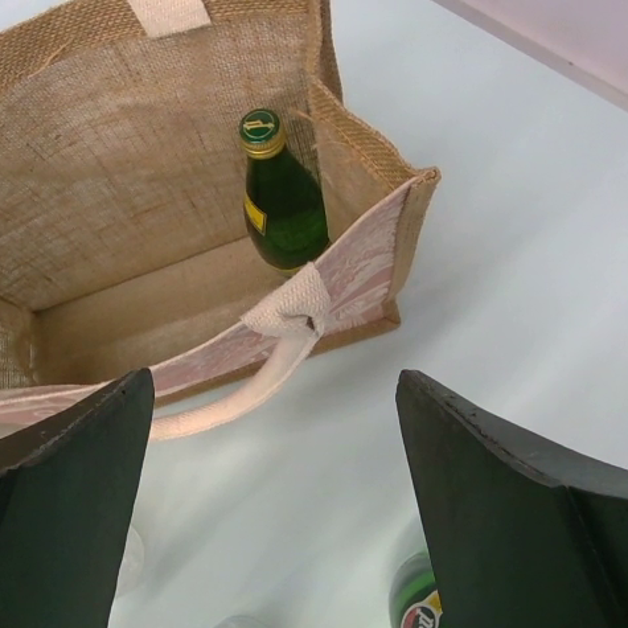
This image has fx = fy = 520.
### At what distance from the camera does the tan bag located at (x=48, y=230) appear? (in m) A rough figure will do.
0.42

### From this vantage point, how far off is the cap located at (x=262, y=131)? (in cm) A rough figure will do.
31

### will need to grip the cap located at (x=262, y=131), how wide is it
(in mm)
27

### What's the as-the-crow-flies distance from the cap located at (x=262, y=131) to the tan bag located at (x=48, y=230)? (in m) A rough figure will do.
0.21

